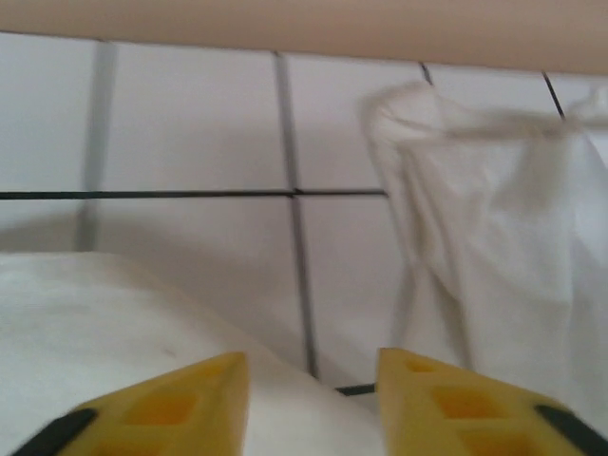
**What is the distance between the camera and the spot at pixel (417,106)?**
230 mm

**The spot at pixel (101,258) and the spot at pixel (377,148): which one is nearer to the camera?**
the spot at pixel (101,258)

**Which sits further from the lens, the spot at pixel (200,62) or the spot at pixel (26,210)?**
the spot at pixel (200,62)

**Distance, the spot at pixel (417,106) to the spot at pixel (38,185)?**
211 mm

